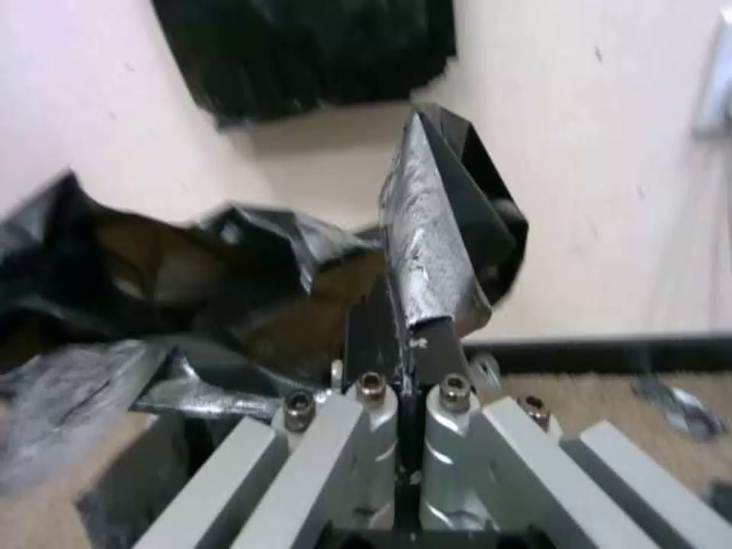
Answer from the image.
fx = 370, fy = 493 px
Query: Along the viewing direction, how far away is the surface at x=618, y=126?
Result: 0.405 metres
Query: Kindly provide the distance between the surface at x=248, y=182 and the surface at x=68, y=138.
Result: 0.281 metres
Query: depth from camera for the surface at x=531, y=262
Result: 0.513 metres
Query: What's the distance from my viewpoint to the surface at x=644, y=205?
Result: 0.445 metres
Query: From the camera's viewpoint, is the surface at x=365, y=141 closer in than the surface at x=68, y=138?
Result: yes
Query: distance camera the surface at x=553, y=248
Result: 0.497 metres
Query: How distant is the surface at x=644, y=205 from the surface at x=365, y=141?
Result: 0.346 metres
